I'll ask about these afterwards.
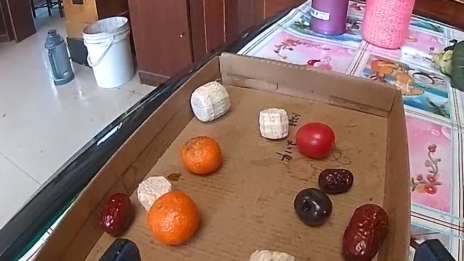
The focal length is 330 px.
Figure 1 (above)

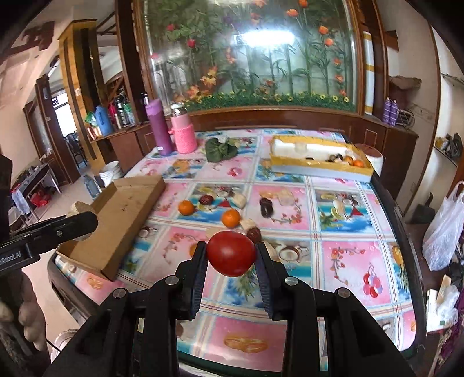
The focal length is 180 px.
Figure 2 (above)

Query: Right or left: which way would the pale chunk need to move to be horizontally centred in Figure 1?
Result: Right
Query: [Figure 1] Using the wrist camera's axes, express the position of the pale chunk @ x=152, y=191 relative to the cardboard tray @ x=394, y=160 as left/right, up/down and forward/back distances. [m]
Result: 0.192m left, 0.021m down, 0.041m back
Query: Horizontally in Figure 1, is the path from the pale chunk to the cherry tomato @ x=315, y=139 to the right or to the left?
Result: Right
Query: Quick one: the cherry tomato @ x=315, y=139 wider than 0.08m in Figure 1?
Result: No
